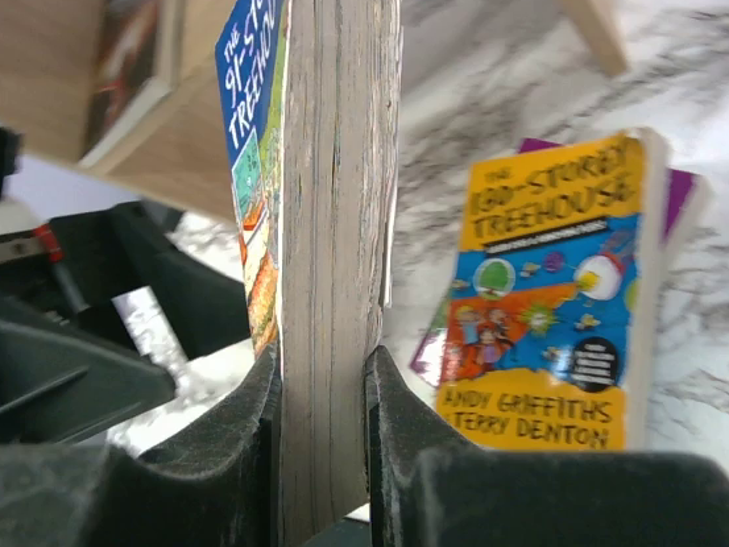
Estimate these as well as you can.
The point at (480, 20) has a depth from the camera of 19 inches.
The camera is separated from the point at (518, 326) by 13 inches.
The point at (0, 384) is at a depth of 8 inches.
The depth of the point at (493, 434) is 3 inches.
